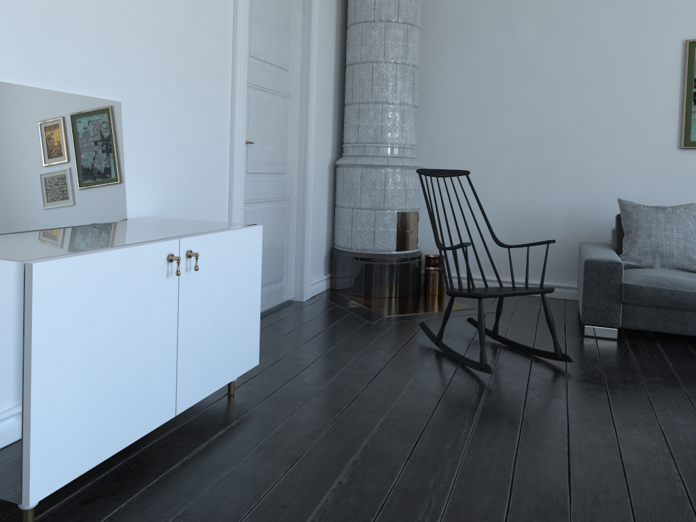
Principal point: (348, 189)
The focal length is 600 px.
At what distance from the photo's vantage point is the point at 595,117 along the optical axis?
4701mm

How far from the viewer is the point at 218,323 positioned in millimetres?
2290

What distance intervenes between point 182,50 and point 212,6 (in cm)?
38

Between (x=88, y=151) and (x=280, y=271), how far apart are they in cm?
206

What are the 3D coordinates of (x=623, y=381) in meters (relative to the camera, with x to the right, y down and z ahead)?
(1.33, 0.93, 2.90)

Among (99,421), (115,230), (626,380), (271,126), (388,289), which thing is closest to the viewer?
(99,421)

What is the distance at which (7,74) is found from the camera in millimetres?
2016

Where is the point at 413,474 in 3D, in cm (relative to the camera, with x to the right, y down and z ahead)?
(21, 93, 195)

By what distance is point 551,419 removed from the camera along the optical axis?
7.95ft

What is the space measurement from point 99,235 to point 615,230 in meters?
4.85

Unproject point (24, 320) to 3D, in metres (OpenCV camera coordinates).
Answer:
(-0.80, 0.32, 1.49)

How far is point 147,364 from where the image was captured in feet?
6.24

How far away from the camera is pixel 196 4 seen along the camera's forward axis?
303 cm

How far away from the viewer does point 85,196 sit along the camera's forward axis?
2317mm

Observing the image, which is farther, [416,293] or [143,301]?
[416,293]

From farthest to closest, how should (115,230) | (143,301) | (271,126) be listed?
(115,230) → (271,126) → (143,301)

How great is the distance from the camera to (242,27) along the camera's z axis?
341cm

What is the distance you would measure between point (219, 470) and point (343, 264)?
111 inches

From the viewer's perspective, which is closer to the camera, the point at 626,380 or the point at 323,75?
the point at 626,380

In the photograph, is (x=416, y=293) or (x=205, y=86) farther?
(x=416, y=293)

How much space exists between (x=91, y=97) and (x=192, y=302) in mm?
926

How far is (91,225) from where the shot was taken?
6.29 m

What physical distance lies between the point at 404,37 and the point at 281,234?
5.97ft
